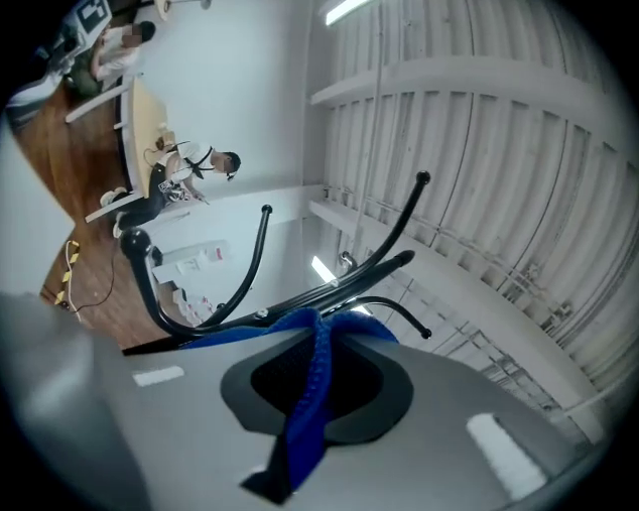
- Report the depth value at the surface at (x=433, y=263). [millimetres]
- 1124mm
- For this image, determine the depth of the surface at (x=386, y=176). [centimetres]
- 149.6cm
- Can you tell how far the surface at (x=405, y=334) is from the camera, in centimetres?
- 182.8cm
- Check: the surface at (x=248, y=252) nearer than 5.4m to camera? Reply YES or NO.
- YES
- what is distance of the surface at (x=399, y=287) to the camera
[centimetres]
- 176.6cm
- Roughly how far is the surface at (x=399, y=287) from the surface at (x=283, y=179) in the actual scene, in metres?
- 2.280m
